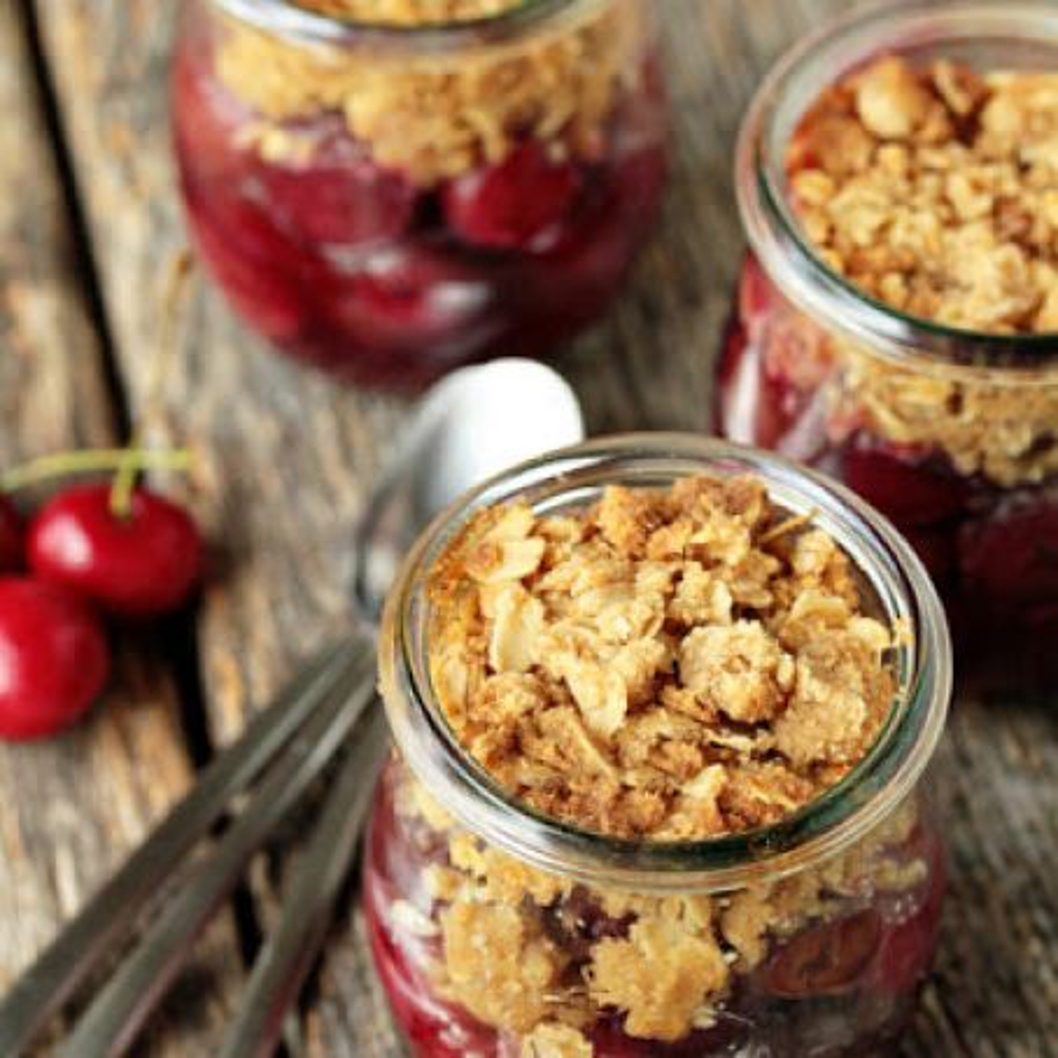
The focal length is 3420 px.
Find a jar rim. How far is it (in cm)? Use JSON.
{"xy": [725, 849], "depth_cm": 38.8}
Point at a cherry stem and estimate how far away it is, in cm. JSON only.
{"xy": [154, 381], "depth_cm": 51.7}
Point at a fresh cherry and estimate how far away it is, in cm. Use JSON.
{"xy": [117, 551], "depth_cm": 49.4}
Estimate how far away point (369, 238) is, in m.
0.483
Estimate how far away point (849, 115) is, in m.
0.468
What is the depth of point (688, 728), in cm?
40.1
